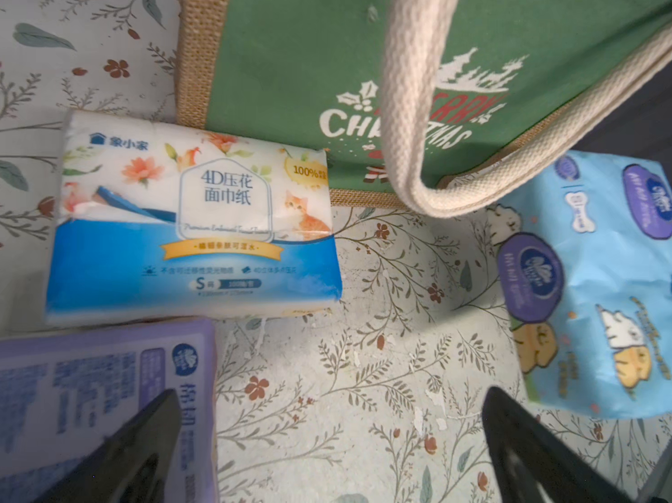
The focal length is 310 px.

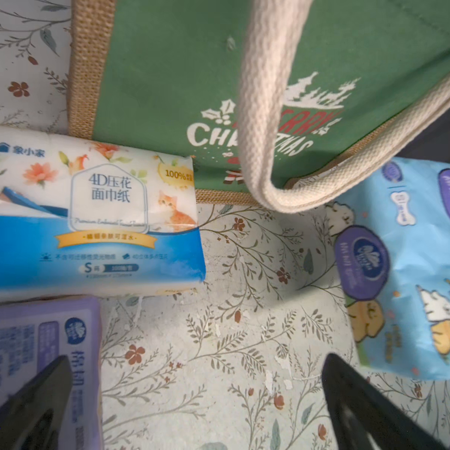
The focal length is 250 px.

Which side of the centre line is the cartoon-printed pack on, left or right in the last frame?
right
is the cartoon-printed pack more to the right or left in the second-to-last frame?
right
